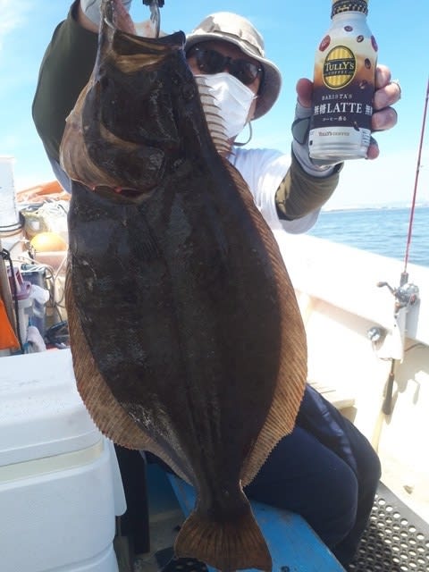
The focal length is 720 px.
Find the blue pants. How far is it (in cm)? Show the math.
Pixel: (322, 475)
Opposite edges: (307, 387), (347, 564)
Apparent size = √((347 − 307)² + (564 − 387)²) = 181 px
Physical size ≈ 33.2 cm
Distance from the camera = focal length × physical size / apparent size = 720 × 33.2 / 181 = 132.1 cm
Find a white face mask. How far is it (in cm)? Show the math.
Pixel: (231, 100)
Opposite edges: (221, 73), (241, 130)
Apparent size = √((241 − 221)² + (130 − 73)²) = 60 px
Physical size ≈ 10.6 cm
Distance from the camera = focal length × physical size / apparent size = 720 × 10.6 / 60 = 127.2 cm
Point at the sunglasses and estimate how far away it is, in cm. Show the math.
Pixel: (224, 63)
Opposite edges: (187, 54), (258, 74)
Apparent size = √((258 − 187)² + (74 − 54)²) = 74 px
Physical size ≈ 14.1 cm
Distance from the camera = focal length × physical size / apparent size = 720 × 14.1 / 74 = 137.2 cm
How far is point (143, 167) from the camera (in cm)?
87.6
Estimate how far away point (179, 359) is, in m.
0.92
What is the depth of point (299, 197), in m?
1.27
